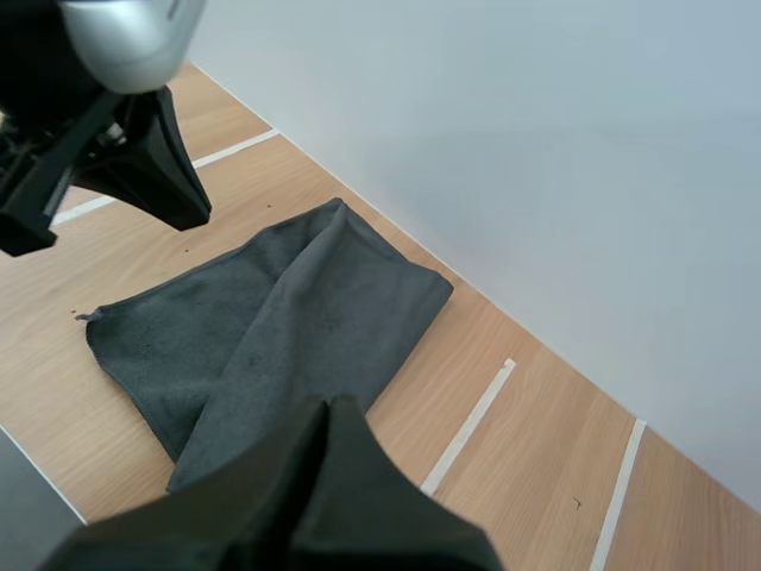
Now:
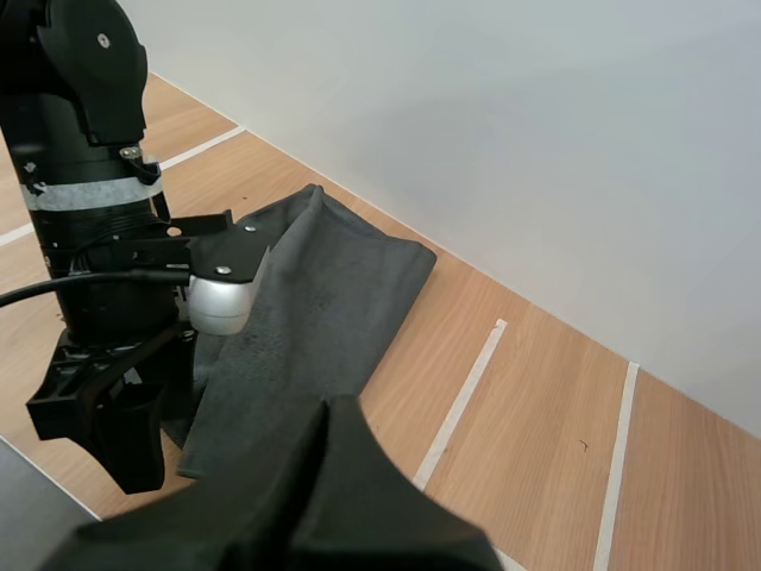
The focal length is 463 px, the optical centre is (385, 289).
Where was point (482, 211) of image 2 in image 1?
[505, 248]
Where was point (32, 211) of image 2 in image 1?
moved
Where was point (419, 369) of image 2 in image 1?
[420, 404]
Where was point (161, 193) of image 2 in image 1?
moved
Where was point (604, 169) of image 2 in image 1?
[635, 227]
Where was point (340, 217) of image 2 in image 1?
[362, 235]
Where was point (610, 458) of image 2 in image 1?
[602, 520]
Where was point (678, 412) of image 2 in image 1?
[680, 478]
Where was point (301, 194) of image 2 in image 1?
[325, 208]
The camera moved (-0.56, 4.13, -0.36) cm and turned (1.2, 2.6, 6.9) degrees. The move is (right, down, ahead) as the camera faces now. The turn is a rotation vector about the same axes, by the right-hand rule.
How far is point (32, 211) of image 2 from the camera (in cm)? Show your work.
In image 1: it moved, so can't triangulate
Depth ~ 22.3 cm
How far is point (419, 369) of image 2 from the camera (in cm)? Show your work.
In image 1: (420, 404)
Lens distortion: small
Corrected for the turn = (420, 404) rotated by (-1.2, -2.6, -6.9) degrees = (413, 410)
Parallax in y = 410 - 369 = 41 px
Pixels from centre = 410 - 289 = 121 px
Depth = (focal length * move down - pixels from centre * move ahead) / parallax = (463 * 4.13 - 121 * (-0.36)) / 41 = (1912.19 - (-43.56)) / 41 = 1955.75 / 41 = 47.7 cm
